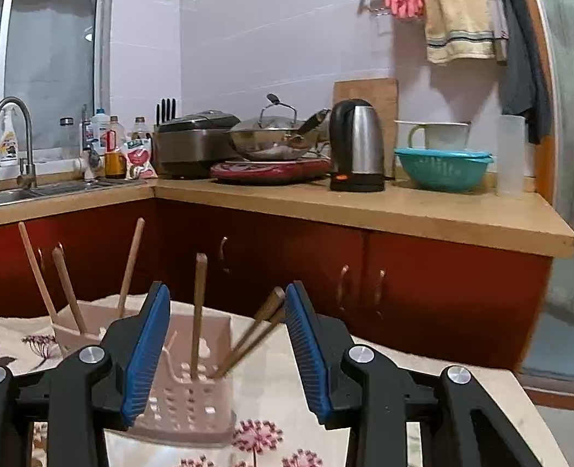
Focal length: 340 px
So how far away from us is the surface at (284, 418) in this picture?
36.5 cm

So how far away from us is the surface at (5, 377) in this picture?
5.4 cm

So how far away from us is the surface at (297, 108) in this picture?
129.9 cm

